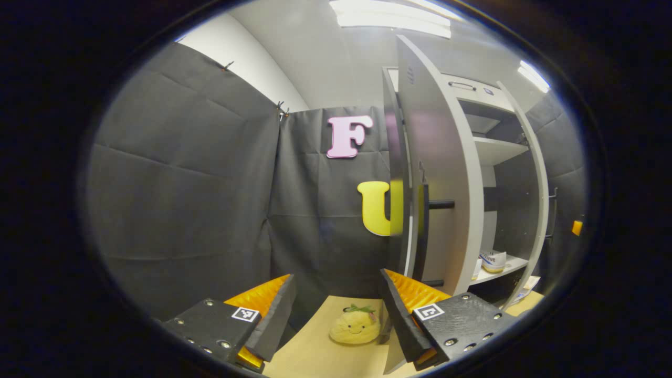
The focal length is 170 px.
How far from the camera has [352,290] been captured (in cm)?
84.1

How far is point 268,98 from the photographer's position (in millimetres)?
1009

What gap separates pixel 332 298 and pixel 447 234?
37.19 inches

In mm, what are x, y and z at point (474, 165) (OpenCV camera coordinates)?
(129, -27, 115)

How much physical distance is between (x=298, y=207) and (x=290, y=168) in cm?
28.8

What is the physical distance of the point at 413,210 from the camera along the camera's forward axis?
14.22 inches

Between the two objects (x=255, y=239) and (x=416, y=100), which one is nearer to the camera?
(x=416, y=100)

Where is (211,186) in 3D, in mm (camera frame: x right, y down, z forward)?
(-563, -24, 612)

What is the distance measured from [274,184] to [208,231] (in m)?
0.550

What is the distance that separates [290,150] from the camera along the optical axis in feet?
3.539

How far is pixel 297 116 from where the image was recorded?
1157mm

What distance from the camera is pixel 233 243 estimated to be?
68.4 cm

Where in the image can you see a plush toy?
(354, 328)

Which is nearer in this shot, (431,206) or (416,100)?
(431,206)

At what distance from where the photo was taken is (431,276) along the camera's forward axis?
183 mm

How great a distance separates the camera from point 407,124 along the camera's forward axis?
37.8 centimetres

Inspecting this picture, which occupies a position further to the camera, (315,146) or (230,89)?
(315,146)

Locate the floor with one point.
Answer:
[315, 356]

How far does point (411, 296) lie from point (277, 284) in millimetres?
107
